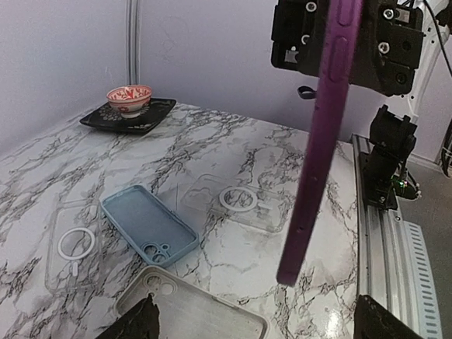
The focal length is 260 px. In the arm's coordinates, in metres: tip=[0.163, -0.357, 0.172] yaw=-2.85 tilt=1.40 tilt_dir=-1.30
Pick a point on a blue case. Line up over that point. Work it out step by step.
Blue case: at (149, 235)
Spot straight below the gripper: below the image
Error right in the image ≈ -0.115 m
Error up in the image ≈ 0.171 m
Image right, in the arm's axes = (cos(yaw), sin(yaw)) = (cos(-2.85), sin(-2.85)) = (-0.958, -0.287)
Image up, in the arm's axes = (-sin(yaw), cos(yaw)) = (0.287, -0.958)
Move = error right × image right + error up × image up = -0.115 × (-0.958, -0.287) + 0.171 × (0.287, -0.958) = (0.159, -0.131) m
Goal = tip + move = (0.163, -0.357) + (0.159, -0.131) = (0.322, -0.488) m
Distance to move = √(0.159² + (-0.131)²) = 0.206 m
Lined up before moving (within 0.02 m)? 0.206 ≥ 0.02, so no
